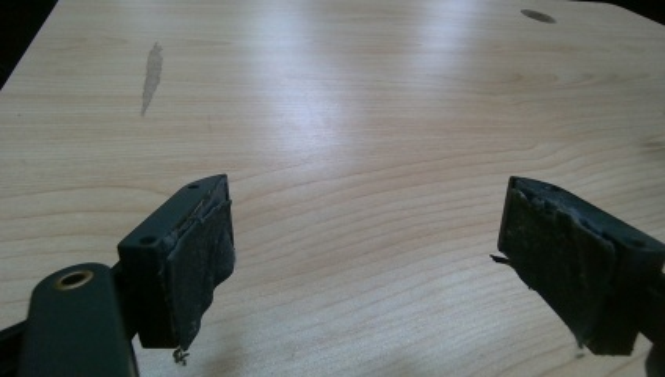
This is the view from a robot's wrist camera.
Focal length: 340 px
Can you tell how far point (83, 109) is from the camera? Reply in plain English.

Looks like 7.2 in.

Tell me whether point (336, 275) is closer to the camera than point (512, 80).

yes

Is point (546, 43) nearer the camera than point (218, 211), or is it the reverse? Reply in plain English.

Looks like point (218, 211).

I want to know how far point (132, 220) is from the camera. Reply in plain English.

That's 5.4 in.

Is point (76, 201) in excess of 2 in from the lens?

yes

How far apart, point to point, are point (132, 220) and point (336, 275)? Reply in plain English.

approx 3.4 in

